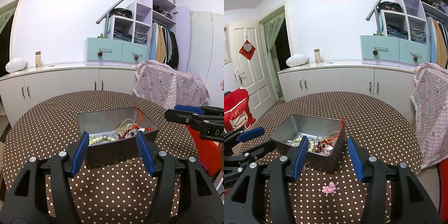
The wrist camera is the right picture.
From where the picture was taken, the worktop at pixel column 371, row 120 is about 32 cm away.
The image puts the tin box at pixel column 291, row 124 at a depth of 26 cm.
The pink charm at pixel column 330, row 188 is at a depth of 15 cm.
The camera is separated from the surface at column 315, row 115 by 36 cm.
